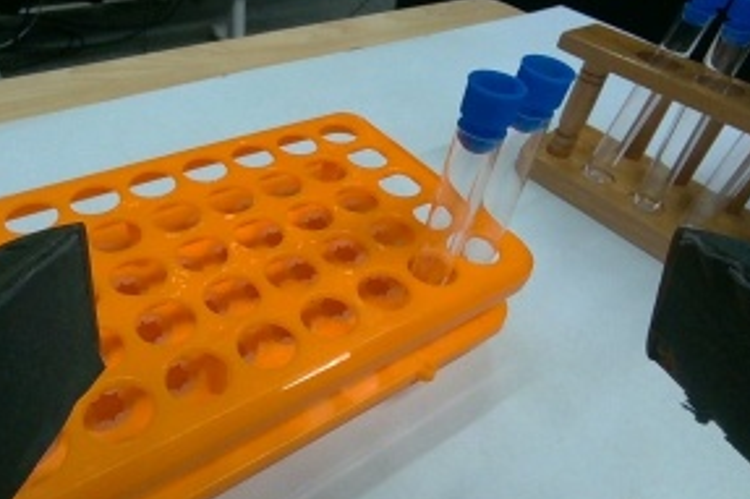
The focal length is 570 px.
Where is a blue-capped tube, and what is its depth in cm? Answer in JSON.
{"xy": [492, 97], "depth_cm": 15.1}
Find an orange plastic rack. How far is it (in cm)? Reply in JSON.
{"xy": [275, 322], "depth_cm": 17.5}
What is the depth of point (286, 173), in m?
0.237
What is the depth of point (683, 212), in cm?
30.2
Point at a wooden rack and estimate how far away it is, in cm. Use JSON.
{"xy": [618, 53], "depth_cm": 27.7}
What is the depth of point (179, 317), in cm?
17.6
